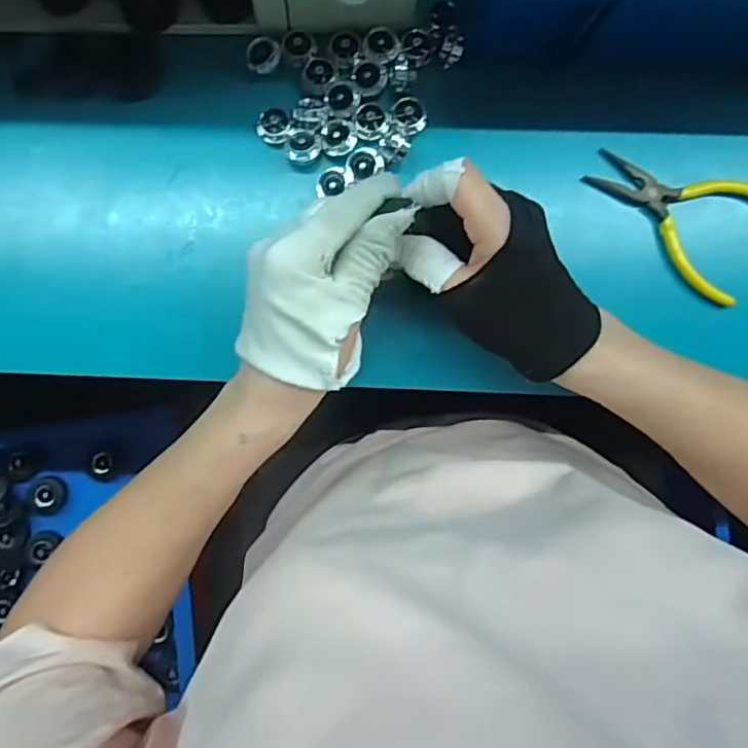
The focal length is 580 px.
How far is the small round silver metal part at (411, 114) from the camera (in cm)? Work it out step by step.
Edge pixels: (399, 98), (419, 133)
True size ≈ 2.7 cm
Size in the image = √((419 − 399)² + (133 − 98)²) = 40 px
Depth = focal length × true size ÷ size in the image = 580 × 2.7 ÷ 40 = 39.1 cm
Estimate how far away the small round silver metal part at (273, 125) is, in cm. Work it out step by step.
Edge pixels: (273, 108), (274, 147)
True size ≈ 2.6 cm
Size in the image = √((274 − 273)² + (147 − 108)²) = 39 px
Depth = focal length × true size ÷ size in the image = 580 × 2.6 ÷ 39 = 38.7 cm
